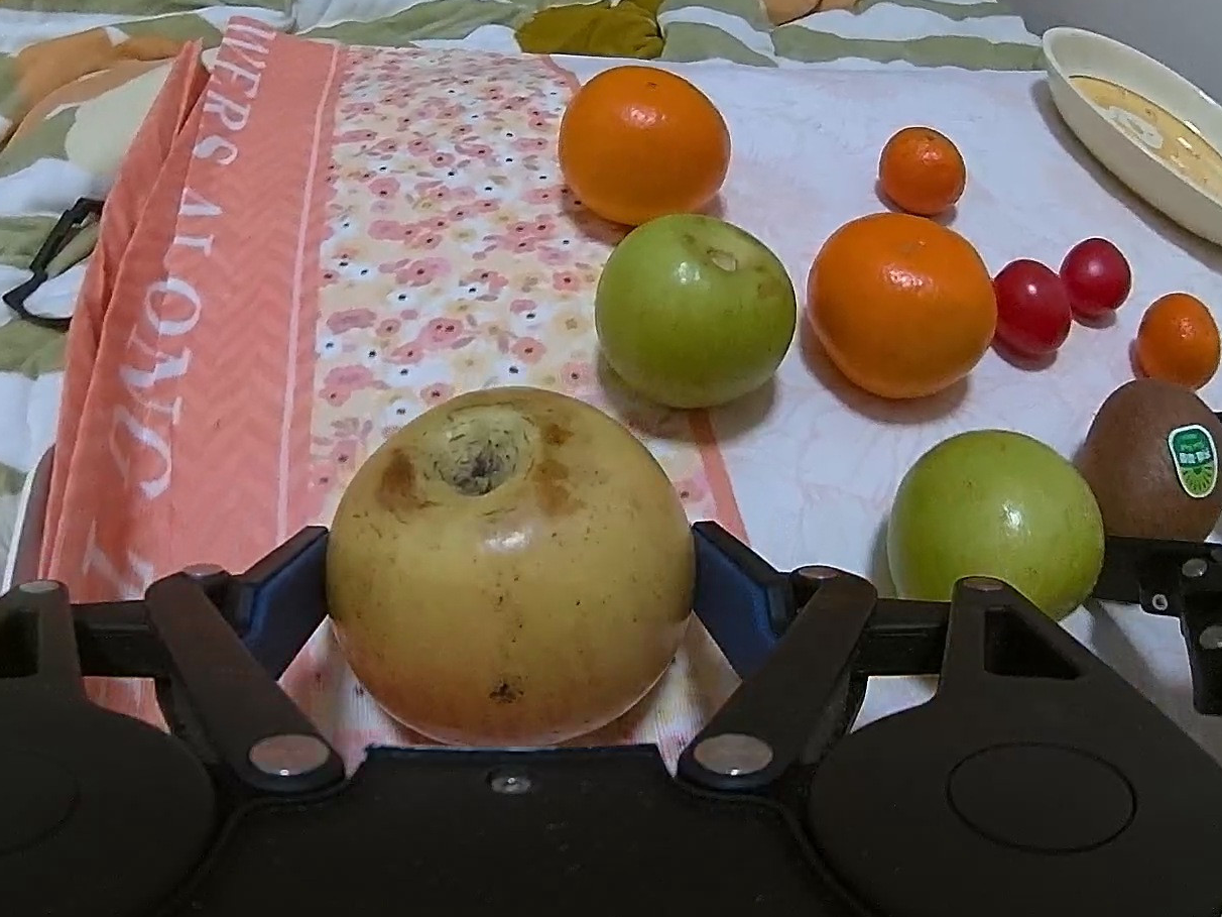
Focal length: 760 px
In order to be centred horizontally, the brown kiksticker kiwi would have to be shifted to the left.
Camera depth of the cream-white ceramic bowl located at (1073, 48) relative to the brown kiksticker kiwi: farther.
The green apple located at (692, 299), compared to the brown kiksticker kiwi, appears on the left side in the image.
